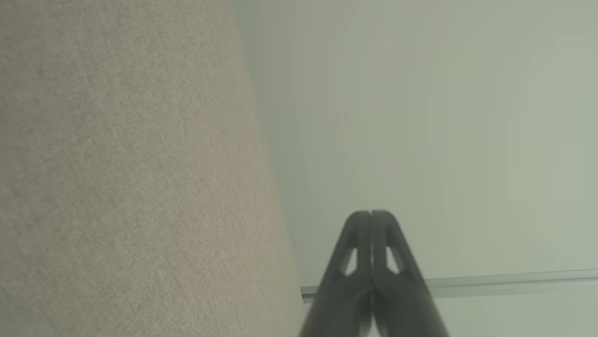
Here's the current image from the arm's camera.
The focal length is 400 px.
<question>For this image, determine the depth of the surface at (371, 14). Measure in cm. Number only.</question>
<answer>70.2</answer>
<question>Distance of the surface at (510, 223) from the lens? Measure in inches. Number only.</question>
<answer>32.5</answer>
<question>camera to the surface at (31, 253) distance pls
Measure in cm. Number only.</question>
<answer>17.1</answer>
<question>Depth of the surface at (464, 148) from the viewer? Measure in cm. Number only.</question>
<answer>77.3</answer>
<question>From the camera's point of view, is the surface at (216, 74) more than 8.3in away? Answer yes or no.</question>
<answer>yes</answer>
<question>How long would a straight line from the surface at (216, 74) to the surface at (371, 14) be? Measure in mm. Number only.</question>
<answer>443</answer>
